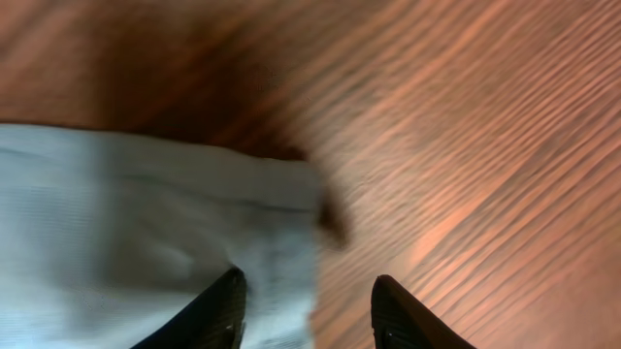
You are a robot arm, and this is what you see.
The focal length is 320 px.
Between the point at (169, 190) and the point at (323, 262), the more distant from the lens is the point at (323, 262).
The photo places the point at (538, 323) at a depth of 6.2 inches.
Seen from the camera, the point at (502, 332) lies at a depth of 6.0 inches.
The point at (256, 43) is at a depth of 2.9 inches.
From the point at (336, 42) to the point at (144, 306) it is 3.8 inches.
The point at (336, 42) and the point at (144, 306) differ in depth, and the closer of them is the point at (336, 42).
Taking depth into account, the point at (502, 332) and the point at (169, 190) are 6.5 inches apart.
